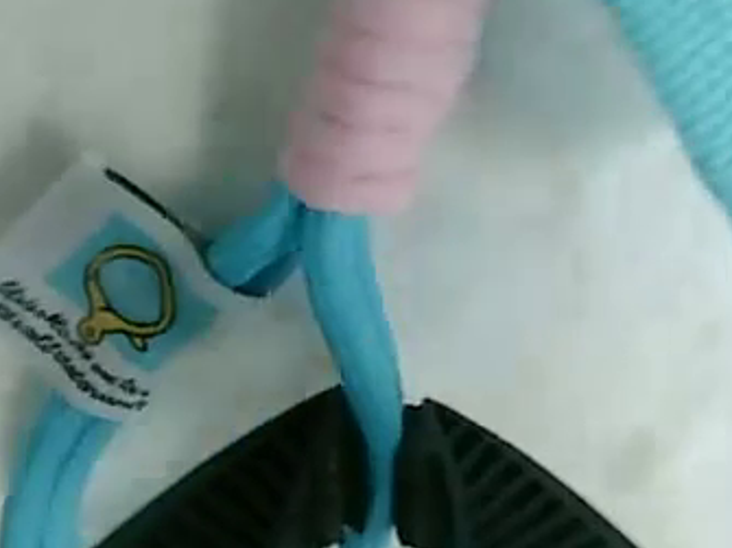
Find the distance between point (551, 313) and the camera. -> around 13.7cm
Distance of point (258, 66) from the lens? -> around 12.7cm
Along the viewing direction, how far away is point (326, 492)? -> around 12.0cm
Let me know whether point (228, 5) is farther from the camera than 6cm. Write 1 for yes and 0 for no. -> 1
